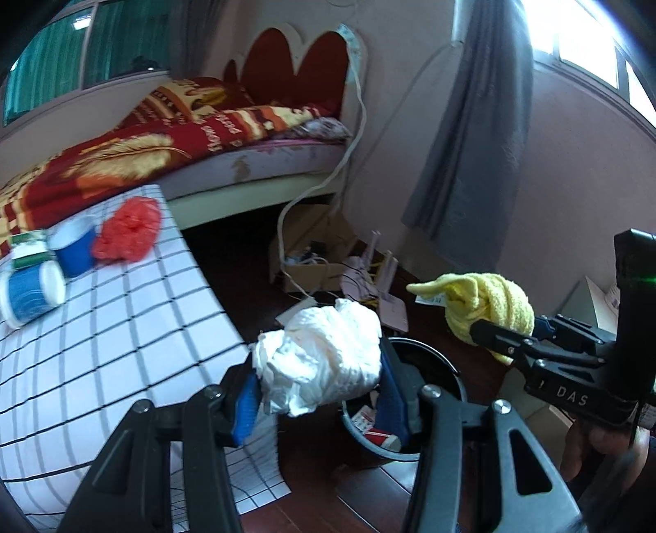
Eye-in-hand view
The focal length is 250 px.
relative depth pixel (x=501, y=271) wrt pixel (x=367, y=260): -36.5 cm
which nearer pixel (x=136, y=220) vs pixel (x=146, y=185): pixel (x=136, y=220)
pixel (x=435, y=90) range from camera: 55.3 cm
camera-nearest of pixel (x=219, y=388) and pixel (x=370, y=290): pixel (x=219, y=388)
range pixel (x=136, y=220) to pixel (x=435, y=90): 83.5 cm
